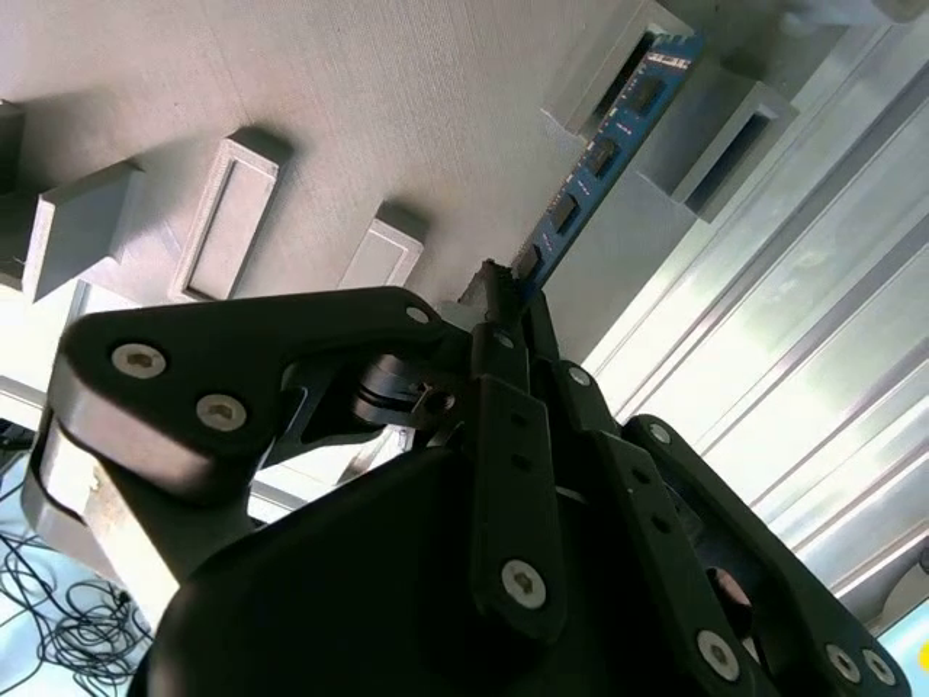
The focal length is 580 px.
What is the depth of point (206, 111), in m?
0.17
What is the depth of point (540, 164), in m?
0.17
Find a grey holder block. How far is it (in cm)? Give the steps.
Position in the image: (250, 160)
Edges: (200, 208), (257, 231)
Size in pixels = sqrt((257 - 200)**2 + (231 - 208)**2) = 61 px
Real size ~ 1.7 cm
Depth = focal length * real size / size in pixels = 580 * 1.7 / 61 = 16.2 cm
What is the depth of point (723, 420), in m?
0.23
